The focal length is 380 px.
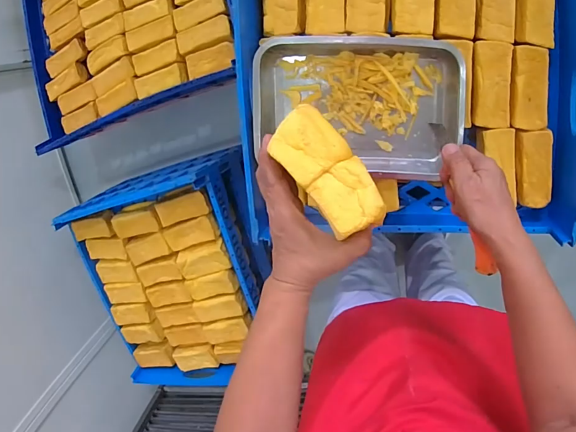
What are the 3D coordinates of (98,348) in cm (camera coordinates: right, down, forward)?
(-64.3, 42.8, 110.2)

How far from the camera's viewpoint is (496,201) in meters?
0.327

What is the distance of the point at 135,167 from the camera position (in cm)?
114.6

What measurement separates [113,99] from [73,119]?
0.139 m

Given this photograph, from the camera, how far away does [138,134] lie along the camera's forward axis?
3.519 ft

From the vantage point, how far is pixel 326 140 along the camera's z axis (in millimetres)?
328

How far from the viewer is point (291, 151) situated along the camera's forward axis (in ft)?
1.097

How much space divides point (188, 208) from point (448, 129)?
55.2cm

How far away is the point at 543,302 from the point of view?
0.286 meters

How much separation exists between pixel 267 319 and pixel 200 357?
2.329 ft

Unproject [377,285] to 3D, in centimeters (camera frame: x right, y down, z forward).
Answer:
(19.5, 15.2, 80.9)

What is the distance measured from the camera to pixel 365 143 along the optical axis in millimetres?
572

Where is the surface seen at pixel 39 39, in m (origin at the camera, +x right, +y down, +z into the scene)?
(-0.716, -0.501, 0.819)

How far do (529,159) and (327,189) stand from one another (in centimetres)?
41.6

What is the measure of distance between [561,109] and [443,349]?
0.454m

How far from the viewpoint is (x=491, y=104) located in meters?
0.514

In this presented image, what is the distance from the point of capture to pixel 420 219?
633 millimetres

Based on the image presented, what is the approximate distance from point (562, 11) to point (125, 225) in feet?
3.359
